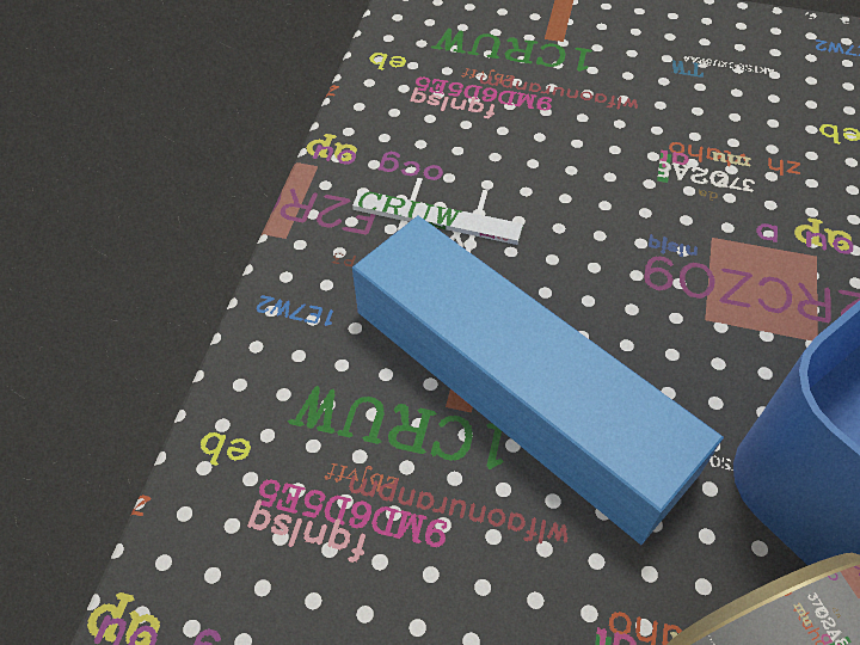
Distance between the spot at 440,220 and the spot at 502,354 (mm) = 102
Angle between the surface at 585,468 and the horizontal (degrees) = 90
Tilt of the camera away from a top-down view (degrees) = 34
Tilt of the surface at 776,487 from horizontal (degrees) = 90
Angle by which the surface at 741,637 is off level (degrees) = 37
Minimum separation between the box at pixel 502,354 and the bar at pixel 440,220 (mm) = 23
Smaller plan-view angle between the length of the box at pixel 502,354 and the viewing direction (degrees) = 46
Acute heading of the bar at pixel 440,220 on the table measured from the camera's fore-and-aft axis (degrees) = 74
